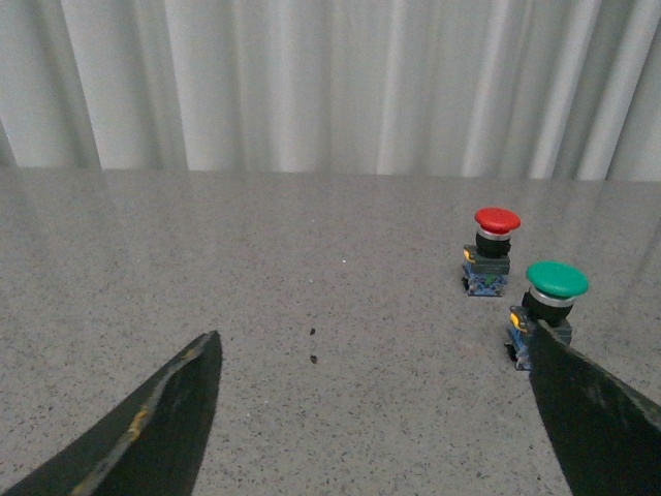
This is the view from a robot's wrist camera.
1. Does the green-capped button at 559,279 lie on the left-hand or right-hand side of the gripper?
right
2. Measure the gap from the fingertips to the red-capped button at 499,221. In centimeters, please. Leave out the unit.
28.7
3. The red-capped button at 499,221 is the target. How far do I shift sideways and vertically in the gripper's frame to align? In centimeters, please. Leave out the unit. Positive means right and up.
(13.6, -8.2)
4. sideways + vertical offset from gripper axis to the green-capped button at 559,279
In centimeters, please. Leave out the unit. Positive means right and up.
(14.4, -8.2)
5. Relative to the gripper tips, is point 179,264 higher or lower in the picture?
higher
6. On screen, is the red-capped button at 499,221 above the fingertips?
yes
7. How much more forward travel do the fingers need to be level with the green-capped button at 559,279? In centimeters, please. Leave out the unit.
15.0
